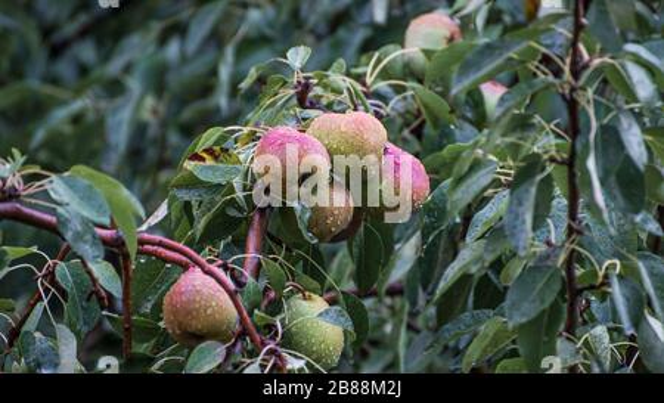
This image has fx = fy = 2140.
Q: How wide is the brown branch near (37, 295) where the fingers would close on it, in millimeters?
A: 6 mm.
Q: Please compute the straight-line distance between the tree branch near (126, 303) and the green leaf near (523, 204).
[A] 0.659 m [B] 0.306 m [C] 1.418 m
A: B
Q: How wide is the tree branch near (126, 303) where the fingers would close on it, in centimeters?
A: 0.5 cm.
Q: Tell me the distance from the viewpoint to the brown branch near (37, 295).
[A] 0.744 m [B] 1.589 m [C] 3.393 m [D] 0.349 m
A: B
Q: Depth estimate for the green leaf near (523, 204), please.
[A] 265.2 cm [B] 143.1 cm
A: B
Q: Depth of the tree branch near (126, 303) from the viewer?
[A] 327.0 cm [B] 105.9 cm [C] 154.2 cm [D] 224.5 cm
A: C
